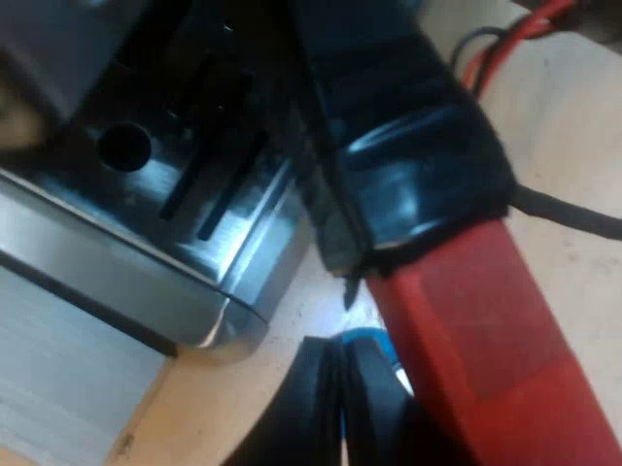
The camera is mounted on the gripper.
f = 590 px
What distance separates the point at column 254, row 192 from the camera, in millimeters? ~220 mm
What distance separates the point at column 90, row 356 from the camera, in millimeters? ~203 mm
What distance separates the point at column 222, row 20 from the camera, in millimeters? ~229 mm
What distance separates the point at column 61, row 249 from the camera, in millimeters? ~206 mm
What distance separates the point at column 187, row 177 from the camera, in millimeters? ~216 mm
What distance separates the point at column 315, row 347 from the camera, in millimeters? ~111 mm
